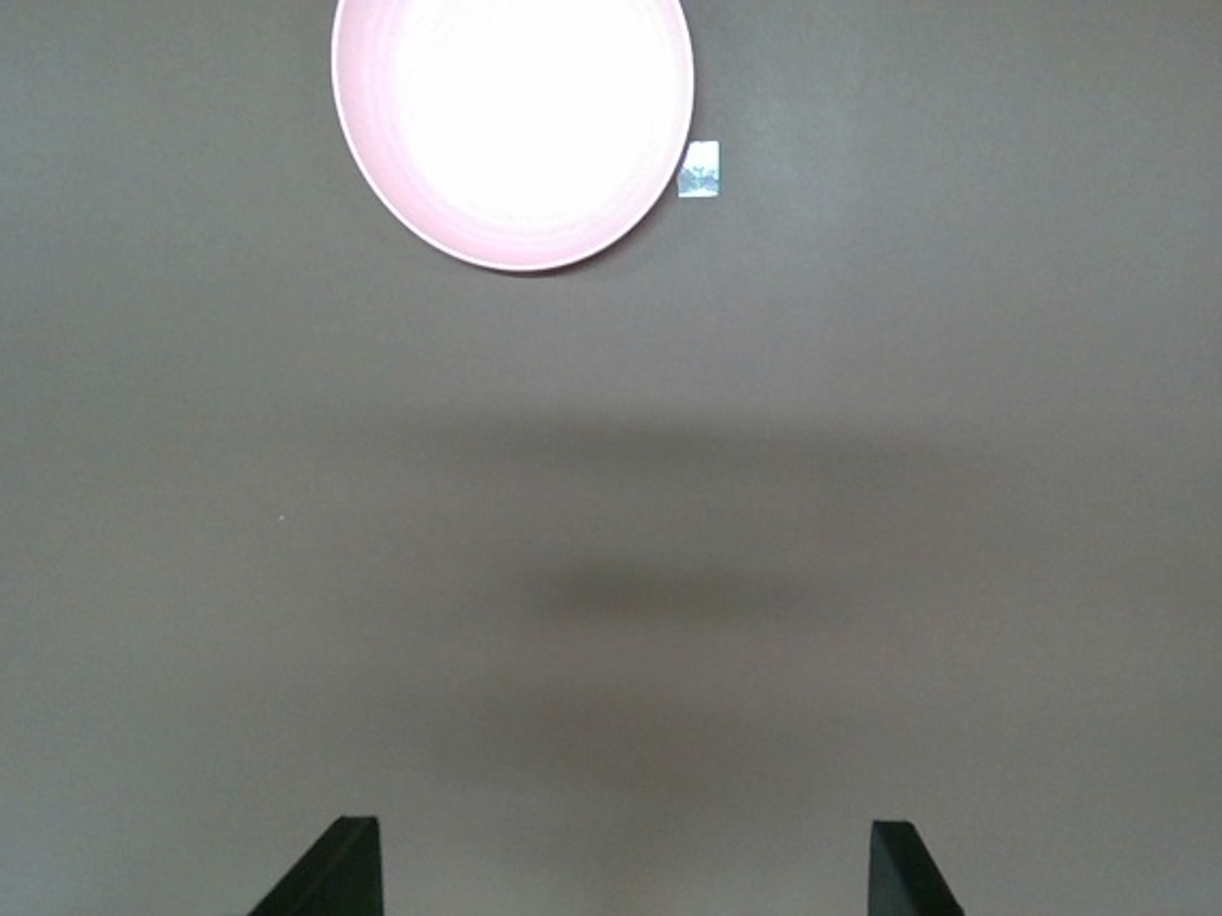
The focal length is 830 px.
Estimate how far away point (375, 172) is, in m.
0.462
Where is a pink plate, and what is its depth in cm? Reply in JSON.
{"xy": [518, 127], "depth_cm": 47.0}
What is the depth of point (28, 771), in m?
0.607
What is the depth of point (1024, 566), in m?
0.545
